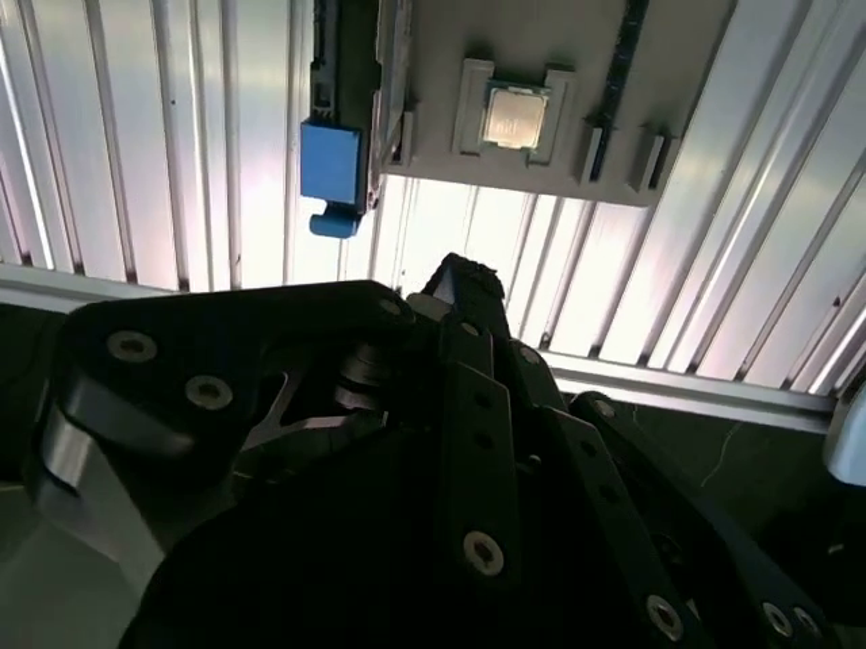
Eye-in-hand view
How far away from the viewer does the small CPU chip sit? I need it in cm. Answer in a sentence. The small CPU chip appears at a camera distance of 31.0 cm.
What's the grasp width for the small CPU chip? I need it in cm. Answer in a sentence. The true width of the small CPU chip is 3.3 cm.
